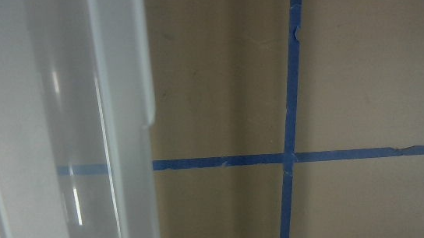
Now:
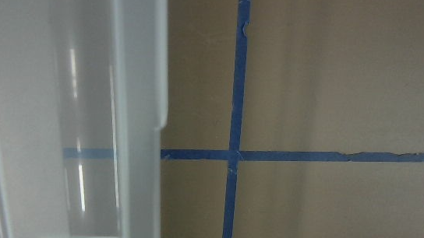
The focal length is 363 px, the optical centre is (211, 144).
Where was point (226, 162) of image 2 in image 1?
[281, 165]
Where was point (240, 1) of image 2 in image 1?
[291, 7]
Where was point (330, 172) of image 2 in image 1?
[384, 167]
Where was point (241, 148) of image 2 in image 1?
[296, 151]
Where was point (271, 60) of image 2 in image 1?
[323, 61]
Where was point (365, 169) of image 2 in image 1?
[418, 162]
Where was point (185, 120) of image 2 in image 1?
[241, 126]
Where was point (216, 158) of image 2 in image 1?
[271, 162]
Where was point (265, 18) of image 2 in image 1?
[316, 21]
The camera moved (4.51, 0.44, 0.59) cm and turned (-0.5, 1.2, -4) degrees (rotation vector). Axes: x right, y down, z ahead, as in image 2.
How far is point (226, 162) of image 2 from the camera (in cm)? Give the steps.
Match in image 1: (281, 165)
Lens distortion: small
Without the rotation = (281, 165) rotated by (0.5, -1.2, 4) degrees = (272, 166)
Shift in x = 272 - 226 = 46 px
Pixels from centre = 272 - 211 = 61 px
Depth = (focal length * move right - pixels from centre * move ahead) / shift = (363 * 4.51 - 61 * 0.59) / 46 = (1637.13 - 35.99) / 46 = 1601.14 / 46 = 34.8 cm
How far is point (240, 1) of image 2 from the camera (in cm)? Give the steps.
Match in image 1: (291, 7)
Lens distortion: small
Without the rotation = (291, 7) rotated by (0.5, -1.2, 4) degrees = (293, 10)
Shift in x = 293 - 240 = 53 px
Pixels from centre = 293 - 211 = 82 px
Depth = (focal length * move right - pixels from centre * move ahead) / shift = (363 * 4.51 - 82 * 0.59) / 53 = (1637.13 - 48.38) / 53 = 1588.75 / 53 = 30.0 cm
